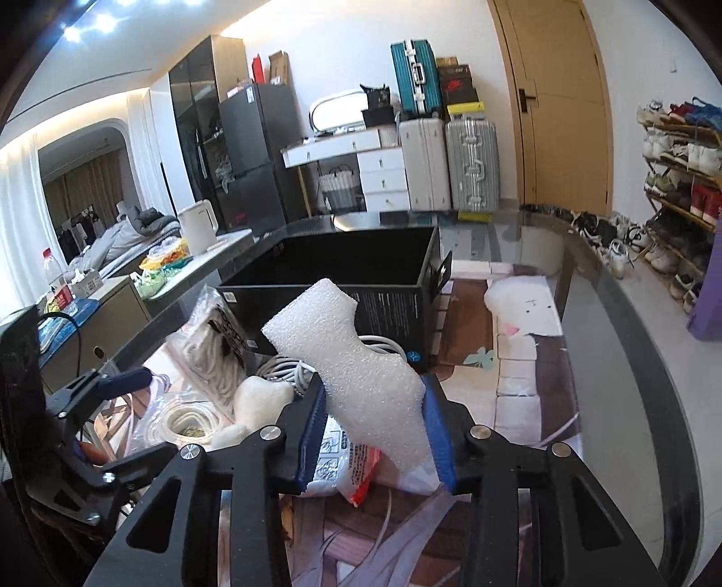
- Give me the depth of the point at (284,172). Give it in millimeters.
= 2092
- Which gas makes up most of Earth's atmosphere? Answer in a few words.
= Nitrogen
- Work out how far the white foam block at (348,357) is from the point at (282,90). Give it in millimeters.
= 2774
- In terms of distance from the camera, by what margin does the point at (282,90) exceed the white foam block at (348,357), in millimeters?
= 1692
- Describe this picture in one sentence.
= A gripper holds a piece of white foam over a cluttered glass-topped table with an open black box and bundled cables, in a room with suitcases and a shoe rack.
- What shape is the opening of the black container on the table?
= Rectangular
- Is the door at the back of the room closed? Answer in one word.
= Yes
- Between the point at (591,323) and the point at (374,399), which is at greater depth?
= point at (591,323)
